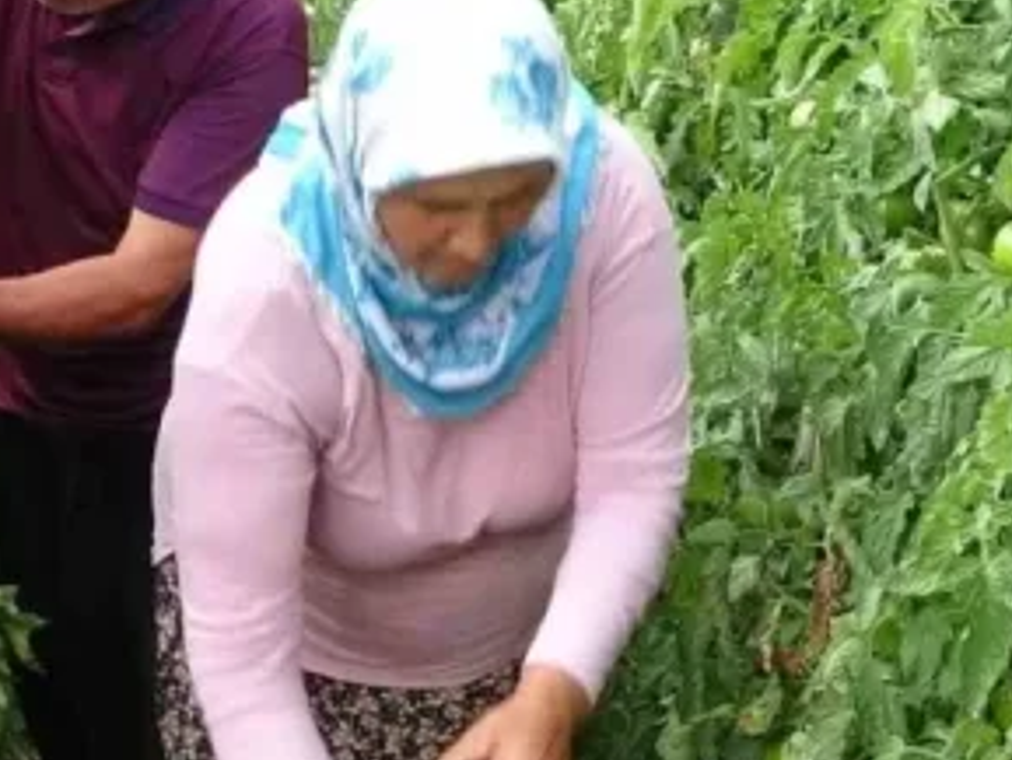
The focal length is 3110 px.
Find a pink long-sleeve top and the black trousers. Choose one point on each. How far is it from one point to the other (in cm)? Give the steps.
Pink long-sleeve top: at (411, 506), depth ≈ 310.7 cm
Black trousers: at (110, 723), depth ≈ 400.2 cm
Difference across the image ≈ 49.5 cm
Depth difference = 400.2 − 310.7 = 89.5 cm
Straight-line distance = √(difference across the image² + depth difference²) = √(49.5² + 89.5²) = 102.3 cm
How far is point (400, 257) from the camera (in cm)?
286.0
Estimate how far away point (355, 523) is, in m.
3.115
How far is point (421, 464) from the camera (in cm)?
308.5
